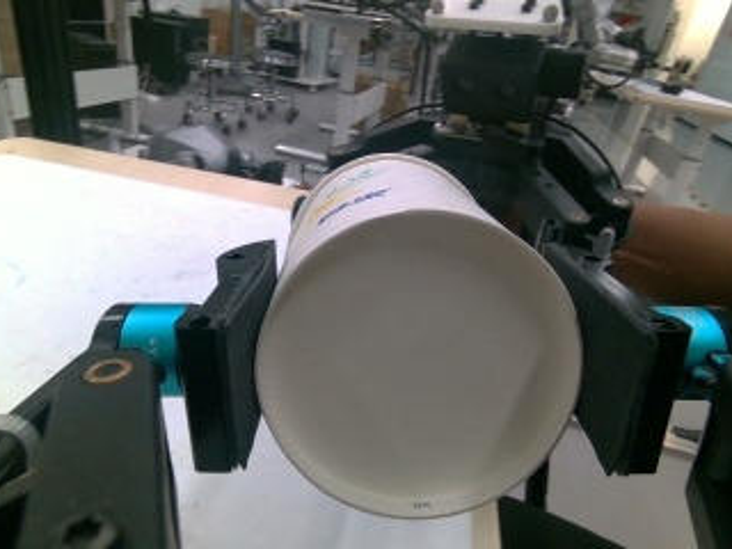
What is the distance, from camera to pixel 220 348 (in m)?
0.074

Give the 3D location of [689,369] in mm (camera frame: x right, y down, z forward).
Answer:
(51, 15, 78)

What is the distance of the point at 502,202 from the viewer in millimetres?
216

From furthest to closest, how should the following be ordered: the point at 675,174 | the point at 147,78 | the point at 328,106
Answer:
the point at 328,106 > the point at 147,78 > the point at 675,174

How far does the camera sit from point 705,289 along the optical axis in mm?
302

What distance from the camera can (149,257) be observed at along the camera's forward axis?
38.5 centimetres

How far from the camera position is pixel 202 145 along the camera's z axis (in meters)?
1.917

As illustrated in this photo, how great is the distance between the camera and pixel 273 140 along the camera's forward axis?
2950 millimetres

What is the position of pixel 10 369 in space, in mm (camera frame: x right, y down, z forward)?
(-190, 51, 263)

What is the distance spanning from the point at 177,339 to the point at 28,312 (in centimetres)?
29.4

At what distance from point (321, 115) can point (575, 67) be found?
3.790 m

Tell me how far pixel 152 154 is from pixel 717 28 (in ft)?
15.211

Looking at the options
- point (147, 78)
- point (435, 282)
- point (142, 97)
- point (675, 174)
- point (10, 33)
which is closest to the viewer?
point (435, 282)

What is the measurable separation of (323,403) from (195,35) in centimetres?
451.1

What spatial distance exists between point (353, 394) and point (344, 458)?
11mm

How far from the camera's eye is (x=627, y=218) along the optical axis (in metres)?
0.186

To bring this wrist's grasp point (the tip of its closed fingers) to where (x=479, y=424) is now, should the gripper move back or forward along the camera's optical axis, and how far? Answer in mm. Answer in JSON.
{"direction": "back", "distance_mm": 29}

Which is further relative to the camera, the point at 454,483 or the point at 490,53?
the point at 490,53

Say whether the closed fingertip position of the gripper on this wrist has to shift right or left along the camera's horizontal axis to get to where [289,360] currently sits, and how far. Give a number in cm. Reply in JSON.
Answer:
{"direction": "left", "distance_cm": 2.2}

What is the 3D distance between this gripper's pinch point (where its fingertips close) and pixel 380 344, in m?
0.033

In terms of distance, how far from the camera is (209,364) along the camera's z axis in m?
0.074

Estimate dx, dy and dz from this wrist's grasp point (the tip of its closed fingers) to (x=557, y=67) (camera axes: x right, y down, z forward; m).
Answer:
(0.068, -0.091, 0.086)

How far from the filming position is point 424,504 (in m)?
0.084

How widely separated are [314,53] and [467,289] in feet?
16.068

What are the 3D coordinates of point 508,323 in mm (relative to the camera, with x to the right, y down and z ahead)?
(24, 8, 82)

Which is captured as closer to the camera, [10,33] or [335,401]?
[335,401]
